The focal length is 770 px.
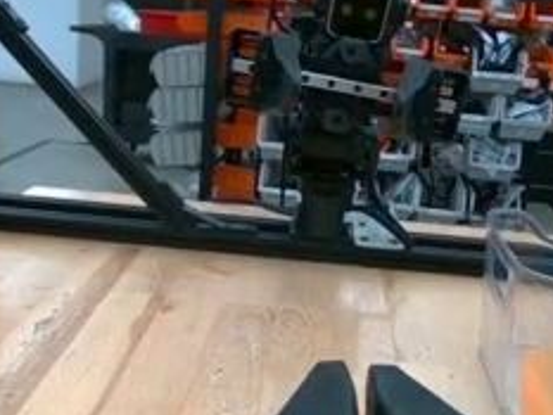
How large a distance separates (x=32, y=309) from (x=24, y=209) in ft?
0.773

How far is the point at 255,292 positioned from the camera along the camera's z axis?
26.67 inches

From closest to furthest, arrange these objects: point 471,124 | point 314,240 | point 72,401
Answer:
point 72,401 < point 314,240 < point 471,124

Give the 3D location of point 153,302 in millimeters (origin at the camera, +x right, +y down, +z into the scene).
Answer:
(-102, 79, 636)

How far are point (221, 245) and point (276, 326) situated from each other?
191 mm

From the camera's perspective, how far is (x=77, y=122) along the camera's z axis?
0.774 m

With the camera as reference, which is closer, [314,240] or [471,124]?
[314,240]

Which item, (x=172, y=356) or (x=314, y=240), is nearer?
(x=172, y=356)

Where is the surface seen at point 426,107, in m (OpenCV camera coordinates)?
(0.112, -0.073, 0.582)

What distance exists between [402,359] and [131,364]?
0.199 meters

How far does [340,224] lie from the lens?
0.776 metres

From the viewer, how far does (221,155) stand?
2.114m

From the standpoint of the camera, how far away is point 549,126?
211.3 cm

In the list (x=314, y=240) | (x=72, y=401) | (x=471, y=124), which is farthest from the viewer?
(x=471, y=124)

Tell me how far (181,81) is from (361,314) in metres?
1.513

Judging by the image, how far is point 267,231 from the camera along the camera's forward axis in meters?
0.802

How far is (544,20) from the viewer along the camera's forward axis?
205.7 centimetres

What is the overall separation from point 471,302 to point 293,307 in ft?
0.574

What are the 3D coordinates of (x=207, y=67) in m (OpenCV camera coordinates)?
(-0.183, -0.369, 2.092)

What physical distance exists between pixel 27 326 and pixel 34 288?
80mm

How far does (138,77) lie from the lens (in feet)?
7.691

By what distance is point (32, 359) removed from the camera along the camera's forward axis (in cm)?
51.3
